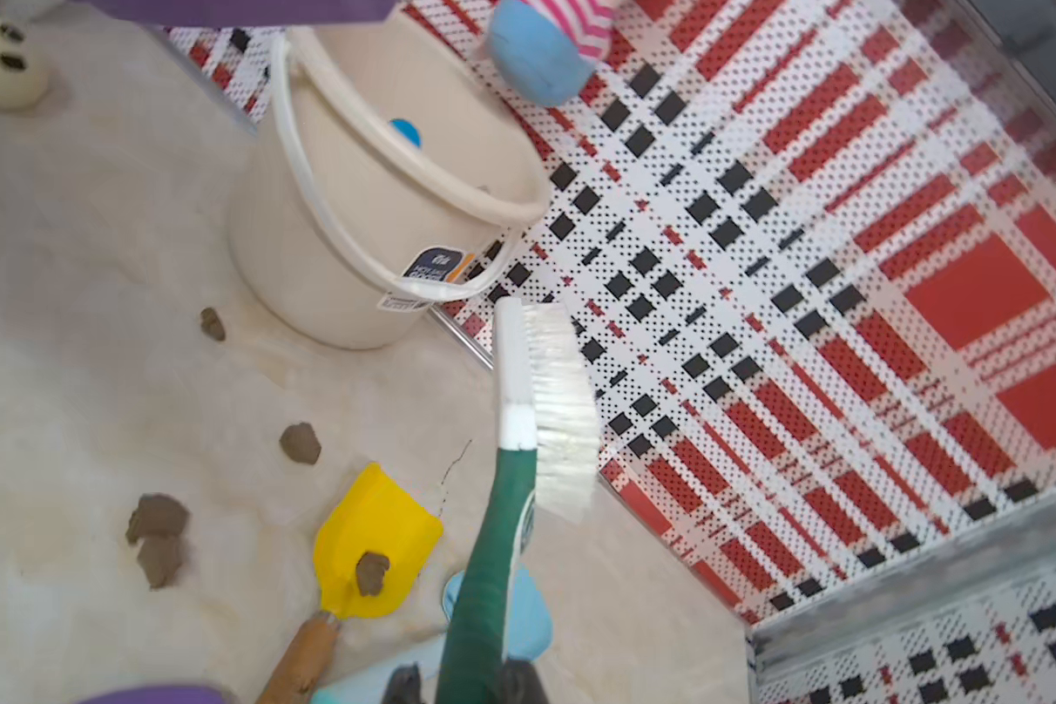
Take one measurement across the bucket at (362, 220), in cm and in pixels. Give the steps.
True span ≈ 24.8 cm
Edge pixels: (254, 292), (472, 74)
Span in the image = sqrt((472 - 254)^2 + (292 - 74)^2) = 308 px
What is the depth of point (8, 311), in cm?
33.2
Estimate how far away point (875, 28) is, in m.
0.425
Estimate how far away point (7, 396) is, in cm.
30.7
